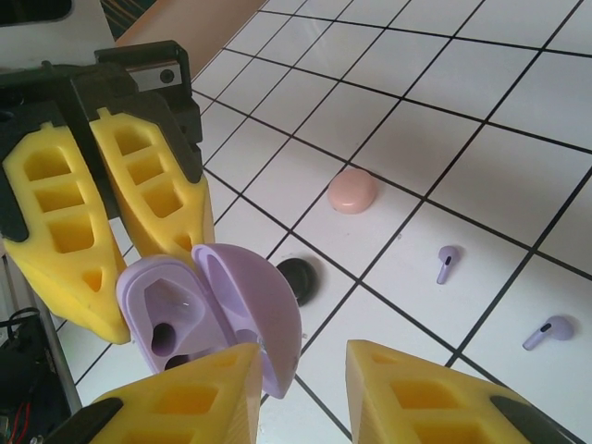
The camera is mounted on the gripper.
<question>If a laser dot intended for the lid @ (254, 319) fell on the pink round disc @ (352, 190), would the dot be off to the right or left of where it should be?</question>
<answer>right</answer>
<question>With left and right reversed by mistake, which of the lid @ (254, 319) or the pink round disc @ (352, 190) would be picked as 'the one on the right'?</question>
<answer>the lid</answer>
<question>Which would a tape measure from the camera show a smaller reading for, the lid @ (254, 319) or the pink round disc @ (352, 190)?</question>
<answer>the lid</answer>
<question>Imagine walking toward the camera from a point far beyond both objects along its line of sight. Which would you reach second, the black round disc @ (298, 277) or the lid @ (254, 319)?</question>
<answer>the lid</answer>
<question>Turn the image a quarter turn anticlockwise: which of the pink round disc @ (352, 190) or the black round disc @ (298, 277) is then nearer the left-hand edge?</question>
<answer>the pink round disc</answer>
